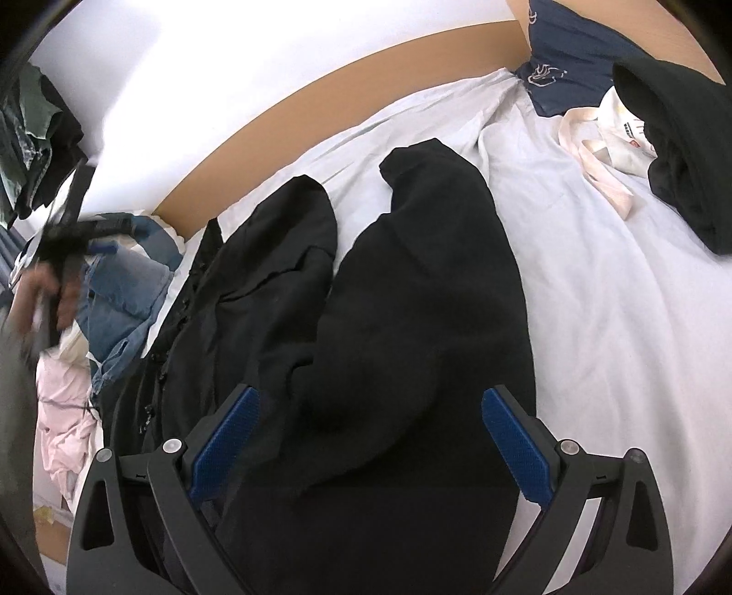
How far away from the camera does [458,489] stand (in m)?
0.107

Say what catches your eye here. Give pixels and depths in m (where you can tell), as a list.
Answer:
- black garment [411,293]: 0.189 m
- navy cushion [562,59]
- wooden board [320,105]: 0.700 m

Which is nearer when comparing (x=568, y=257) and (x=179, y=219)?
(x=568, y=257)

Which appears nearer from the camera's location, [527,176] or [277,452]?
[277,452]

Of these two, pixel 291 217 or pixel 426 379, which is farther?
pixel 291 217

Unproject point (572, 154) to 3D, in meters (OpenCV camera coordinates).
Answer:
(0.243, -0.182, 0.232)

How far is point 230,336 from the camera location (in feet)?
0.930

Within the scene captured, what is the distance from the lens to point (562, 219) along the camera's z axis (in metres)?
0.194

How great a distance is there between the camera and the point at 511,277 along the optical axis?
16.8 centimetres

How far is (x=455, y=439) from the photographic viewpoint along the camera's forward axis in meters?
0.121

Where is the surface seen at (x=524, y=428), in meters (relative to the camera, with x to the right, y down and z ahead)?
(0.050, 0.039, 0.074)

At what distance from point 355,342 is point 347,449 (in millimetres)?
66

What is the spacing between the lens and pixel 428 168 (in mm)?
261

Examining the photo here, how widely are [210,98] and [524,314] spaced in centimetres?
105.1

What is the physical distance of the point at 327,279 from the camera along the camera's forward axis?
0.888 feet

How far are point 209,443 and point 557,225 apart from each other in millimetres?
268

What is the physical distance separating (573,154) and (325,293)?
0.332 metres

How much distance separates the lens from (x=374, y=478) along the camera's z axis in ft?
0.392
